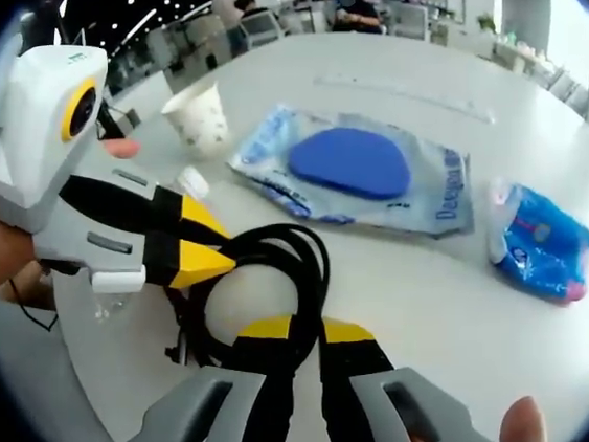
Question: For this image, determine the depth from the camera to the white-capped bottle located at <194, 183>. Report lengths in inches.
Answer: about 6.8 in

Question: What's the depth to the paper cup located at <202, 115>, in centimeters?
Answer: about 20.2 cm

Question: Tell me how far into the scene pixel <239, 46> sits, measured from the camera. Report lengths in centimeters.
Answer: about 221.1 cm

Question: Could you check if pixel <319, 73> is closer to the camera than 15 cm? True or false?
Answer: false

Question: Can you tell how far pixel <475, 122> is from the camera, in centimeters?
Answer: about 20.4 cm

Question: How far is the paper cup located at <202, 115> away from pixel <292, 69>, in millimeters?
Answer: about 301 mm

